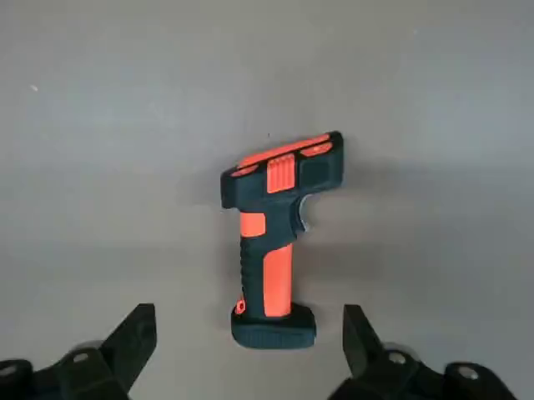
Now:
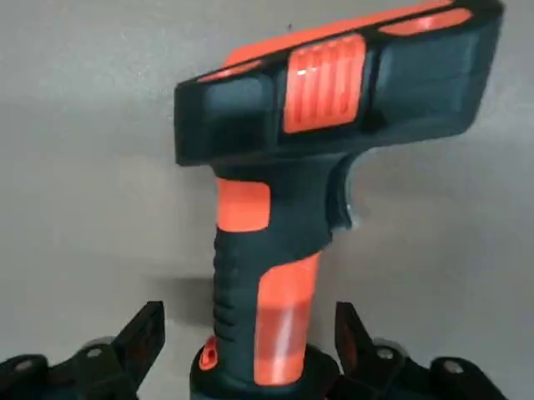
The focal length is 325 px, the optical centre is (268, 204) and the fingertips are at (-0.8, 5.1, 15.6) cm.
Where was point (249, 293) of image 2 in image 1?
[258, 267]
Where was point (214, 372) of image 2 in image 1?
[243, 313]
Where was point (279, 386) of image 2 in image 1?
[278, 316]
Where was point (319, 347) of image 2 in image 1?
[301, 304]
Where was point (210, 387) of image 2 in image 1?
[241, 319]
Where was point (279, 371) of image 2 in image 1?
[277, 308]
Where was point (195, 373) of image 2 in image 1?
[233, 315]
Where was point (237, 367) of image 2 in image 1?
[255, 308]
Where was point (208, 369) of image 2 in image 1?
[240, 313]
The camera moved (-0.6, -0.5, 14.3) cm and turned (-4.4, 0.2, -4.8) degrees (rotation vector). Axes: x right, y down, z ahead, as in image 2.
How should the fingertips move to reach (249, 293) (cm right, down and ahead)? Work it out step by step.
Match in image 1: (258, 267)
Lens distortion: small
With the camera's turn undone = (258, 267) rotated by (4.4, -0.2, 4.8) degrees = (253, 240)
Disparity in y = 240 - 293 = -53 px
Pixels from centre = 240 - 204 = 36 px
Depth = (focal length × move down - pixels from centre × move ahead) / disparity = (325 × (-0.5) - 36 × 14.3) / (-53) = (-162.5 - 514.8) / (-53) = -677.3 / (-53) = 12.8 cm
Right of the camera = (x - centre x) × depth / focal length = (249 - 268) × 12.8 / 325 = -0.7 cm
Down from the camera = (y - centre y) × depth / focal length = (293 - 204) × 12.8 / 325 = 3.5 cm
From the fingertips = (right, down, depth) - fingertips = (-0.7, 3.5, 12.8) - (-0.8, 5.1, 15.6) = (0.1, -1.6, -2.8) cm
Between the fingers? no
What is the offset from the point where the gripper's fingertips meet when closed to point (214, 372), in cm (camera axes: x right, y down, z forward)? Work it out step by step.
Match in image 1: (243, 313)
Lens distortion: small
With the camera's turn undone = (243, 313) rotated by (4.4, -0.2, 4.8) degrees = (235, 283)
Disparity in y = 283 - 372 = -89 px
Pixels from centre = 283 - 204 = 79 px
Depth = (focal length × move down - pixels from centre × move ahead) / disparity = (325 × (-0.5) - 79 × 14.3) / (-89) = (-162.5 - 1129.7) / (-89) = -1292.2 / (-89) = 14.5 cm
Right of the camera = (x - centre x) × depth / focal length = (214 - 268) × 14.5 / 325 = -2.4 cm
Down from the camera = (y - centre y) × depth / focal length = (372 - 204) × 14.5 / 325 = 7.5 cm
From the fingertips = (right, down, depth) - fingertips = (-2.4, 7.5, 14.5) - (-0.8, 5.1, 15.6) = (-1.6, 2.4, -1.1) cm
Between the fingers? no
